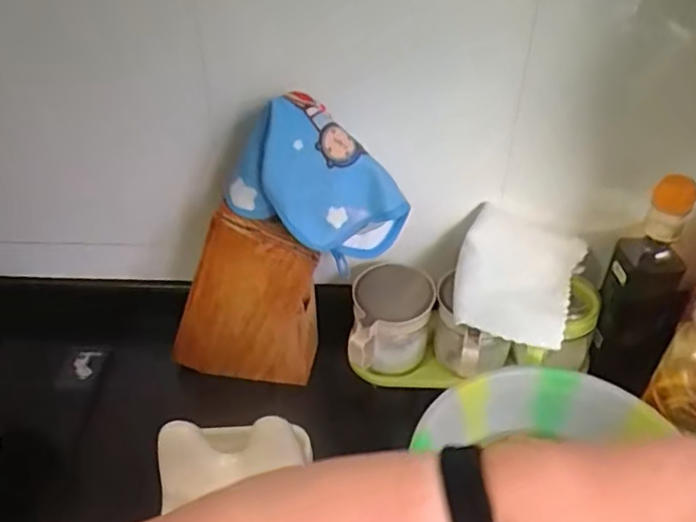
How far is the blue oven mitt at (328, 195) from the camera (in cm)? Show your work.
Edge pixels: (247, 138), (403, 228)
Physical span ≈ 16.7 cm
Apparent span = √((403 - 247)² + (228 - 138)²) = 180 px
Focal length ≈ 600 px
Depth = focal length · physical span / apparent span = 600 · 16.7 / 180 = 55.7 cm
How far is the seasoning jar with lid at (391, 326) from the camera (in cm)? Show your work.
Edge pixels: (391, 263), (391, 375)
Physical span ≈ 12.3 cm
Apparent span = 375 - 263 = 112 px
Depth = focal length · physical span / apparent span = 600 · 12.3 / 112 = 65.9 cm
